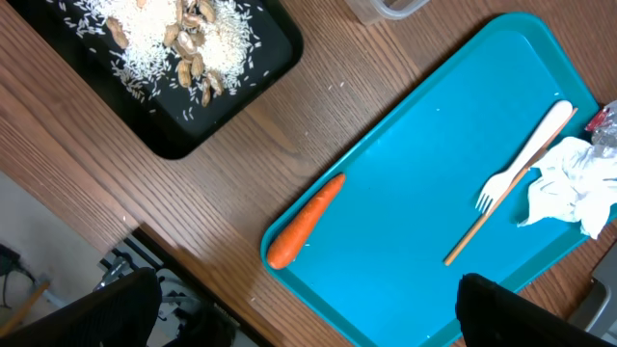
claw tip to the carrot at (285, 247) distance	27 cm.
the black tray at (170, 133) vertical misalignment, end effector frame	Down: 4 cm.
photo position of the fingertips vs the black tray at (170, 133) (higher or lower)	Lower.
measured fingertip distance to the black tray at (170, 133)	30 cm.
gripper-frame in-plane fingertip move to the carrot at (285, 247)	Left: 3 cm, down: 16 cm.
